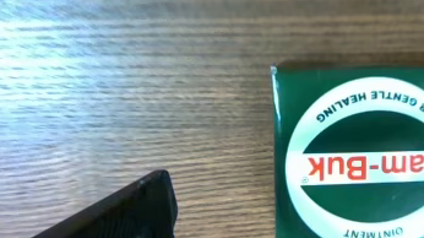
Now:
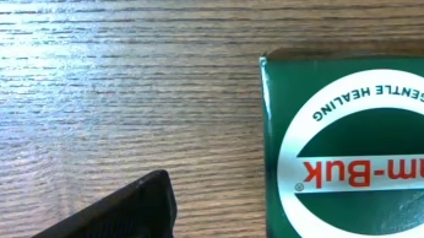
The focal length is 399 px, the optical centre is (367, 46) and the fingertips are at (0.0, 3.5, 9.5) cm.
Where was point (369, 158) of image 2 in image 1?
[365, 155]
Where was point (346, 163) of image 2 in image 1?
[345, 159]
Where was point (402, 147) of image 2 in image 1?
[394, 145]
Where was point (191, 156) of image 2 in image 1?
[206, 156]
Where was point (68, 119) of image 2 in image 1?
[97, 123]
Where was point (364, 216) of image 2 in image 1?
[361, 206]
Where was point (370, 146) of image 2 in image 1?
[366, 144]
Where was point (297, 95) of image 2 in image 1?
[303, 99]
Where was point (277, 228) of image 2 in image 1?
[285, 217]
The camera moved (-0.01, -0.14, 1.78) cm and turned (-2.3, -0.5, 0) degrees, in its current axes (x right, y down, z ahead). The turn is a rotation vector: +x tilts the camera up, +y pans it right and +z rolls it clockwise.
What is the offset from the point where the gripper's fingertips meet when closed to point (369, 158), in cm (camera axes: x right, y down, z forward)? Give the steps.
Same point in image 1: (365, 155)
Lens distortion: small
Without the rotation = (365, 155) rotated by (2.3, 0.5, 0) degrees = (368, 138)
Shift in y = 138 - 158 = -20 px
Pixels from centre = 138 - 46 = 92 px
Depth = (focal length * move down - pixels from centre * move ahead) / shift = (399 * (-0.14) - 92 * 1.78) / (-20) = (-55.86 - 163.76) / (-20) = -219.62 / (-20) = 11.0 cm
Right of the camera = (x - centre x) * depth / focal length = (369 - 367) * 11.0 / 399 = 0.1 cm
Down from the camera = (y - centre y) * depth / focal length = (158 - 46) * 11.0 / 399 = 3.1 cm
Offset = (right, down, depth) - fingertips = (0.1, 3.1, 11.0) - (0.0, 3.5, 9.5) = (0.1, -0.4, 1.5) cm
Between the fingers? no
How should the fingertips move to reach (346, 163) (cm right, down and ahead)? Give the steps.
Same point in image 1: (345, 159)
Lens distortion: small
Without the rotation = (345, 159) rotated by (2.3, 0.5, 0) degrees = (349, 142)
Shift in y = 142 - 163 = -21 px
Pixels from centre = 142 - 46 = 96 px
Depth = (focal length * move down - pixels from centre * move ahead) / shift = (399 * (-0.14) - 96 * 1.78) / (-21) = (-55.86 - 170.88) / (-21) = -226.74 / (-21) = 10.8 cm
Right of the camera = (x - centre x) * depth / focal length = (346 - 367) * 10.8 / 399 = -0.6 cm
Down from the camera = (y - centre y) * depth / focal length = (163 - 46) * 10.8 / 399 = 3.2 cm
Offset = (right, down, depth) - fingertips = (-0.6, 3.2, 10.8) - (0.0, 3.5, 9.5) = (-0.6, -0.3, 1.3) cm
Between the fingers? maybe
